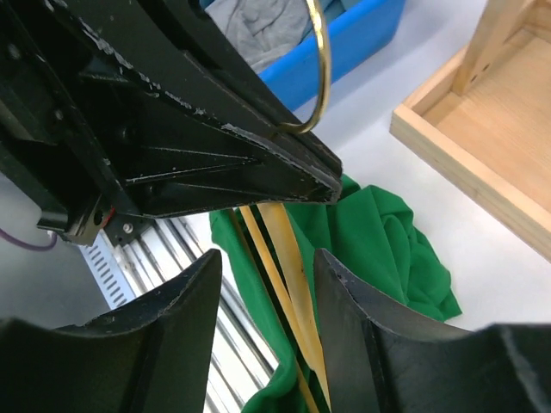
Report the depth value at the spot at (x=230, y=185).
[A] 2 in [B] 9 in [C] 5 in [D] 3 in
C
Not the pixel distance, the real one: how far is the spot at (x=479, y=297) from the spot at (x=199, y=287)?
[A] 14 in [B] 24 in
A
Find the distance between the spot at (x=178, y=167) and the camera.
[A] 7 in [B] 5 in
B
Estimate the distance from the camera to the spot at (x=113, y=315).
[A] 10 in [B] 3 in [C] 6 in
B
What's the depth to the spot at (x=479, y=297)?
[A] 14 in [B] 9 in
A
In this image, is the spot at (x=199, y=287) over 2 in away from the camera?
[A] Yes [B] No
A
